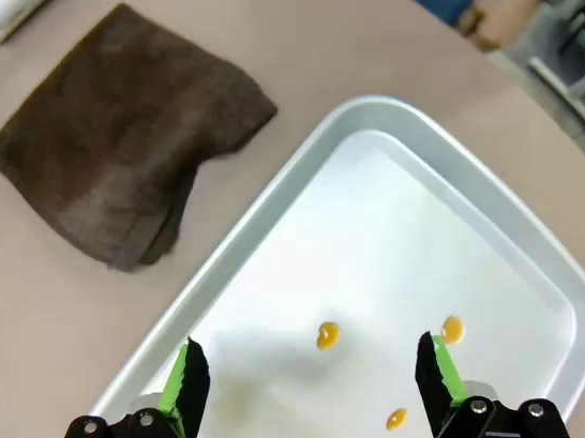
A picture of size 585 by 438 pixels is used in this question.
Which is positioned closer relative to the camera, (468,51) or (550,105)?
(468,51)

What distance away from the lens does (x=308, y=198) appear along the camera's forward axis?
263 mm

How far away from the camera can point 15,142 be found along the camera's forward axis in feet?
0.764

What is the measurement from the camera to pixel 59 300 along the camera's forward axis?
229 millimetres

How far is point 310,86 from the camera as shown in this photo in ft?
0.929

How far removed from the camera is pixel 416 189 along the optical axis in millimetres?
276

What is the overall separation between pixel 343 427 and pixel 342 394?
0.080 ft

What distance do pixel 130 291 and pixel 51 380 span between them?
9.0cm

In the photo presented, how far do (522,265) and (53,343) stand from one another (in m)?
0.356

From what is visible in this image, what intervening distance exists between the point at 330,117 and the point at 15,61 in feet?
0.896

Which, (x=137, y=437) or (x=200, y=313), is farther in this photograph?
(x=200, y=313)

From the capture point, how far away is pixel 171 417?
94 millimetres

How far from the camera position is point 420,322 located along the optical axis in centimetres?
25.8

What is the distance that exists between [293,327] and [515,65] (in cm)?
149.9

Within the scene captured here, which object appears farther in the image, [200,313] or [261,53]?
[261,53]

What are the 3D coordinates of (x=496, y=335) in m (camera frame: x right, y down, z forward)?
(0.157, 0.089, 0.263)

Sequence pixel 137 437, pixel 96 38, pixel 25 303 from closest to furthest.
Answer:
1. pixel 137 437
2. pixel 25 303
3. pixel 96 38

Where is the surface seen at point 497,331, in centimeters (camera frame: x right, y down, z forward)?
(15.8, 8.6, 26.4)

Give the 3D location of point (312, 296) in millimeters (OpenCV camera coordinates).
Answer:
(13, 50, 251)

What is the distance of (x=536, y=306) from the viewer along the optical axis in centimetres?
27.2

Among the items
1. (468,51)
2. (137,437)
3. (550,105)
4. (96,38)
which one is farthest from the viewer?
(550,105)

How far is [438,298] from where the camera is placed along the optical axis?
0.263 m
